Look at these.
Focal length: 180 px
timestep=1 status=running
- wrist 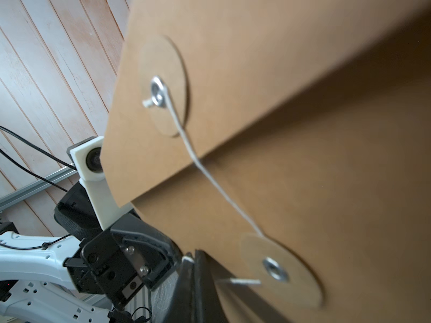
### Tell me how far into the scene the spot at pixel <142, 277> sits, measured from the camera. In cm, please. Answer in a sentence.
It's roughly 15.0 centimetres from the lens.

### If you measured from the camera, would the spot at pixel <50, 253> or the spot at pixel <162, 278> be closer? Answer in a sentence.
The spot at pixel <162, 278> is nearer.

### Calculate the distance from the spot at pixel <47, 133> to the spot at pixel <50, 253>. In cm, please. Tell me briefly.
Estimated: 41.3 centimetres.

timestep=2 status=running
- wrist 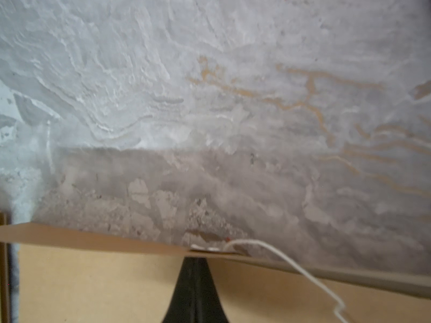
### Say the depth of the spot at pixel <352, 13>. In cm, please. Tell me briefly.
Maybe 8.8 centimetres.

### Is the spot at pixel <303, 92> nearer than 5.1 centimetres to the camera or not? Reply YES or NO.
NO

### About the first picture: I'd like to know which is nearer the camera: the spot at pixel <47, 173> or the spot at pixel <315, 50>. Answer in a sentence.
The closer one is the spot at pixel <315, 50>.

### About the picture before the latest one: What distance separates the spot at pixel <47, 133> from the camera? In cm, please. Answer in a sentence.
I'd estimate 49.3 centimetres.

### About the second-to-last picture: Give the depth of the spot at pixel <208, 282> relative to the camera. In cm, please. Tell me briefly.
About 7.2 centimetres from the camera.

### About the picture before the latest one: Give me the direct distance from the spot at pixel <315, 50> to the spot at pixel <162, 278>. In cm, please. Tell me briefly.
About 16.9 centimetres, straight-line.

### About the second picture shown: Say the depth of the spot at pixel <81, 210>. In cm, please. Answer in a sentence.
It's about 9.7 centimetres away.

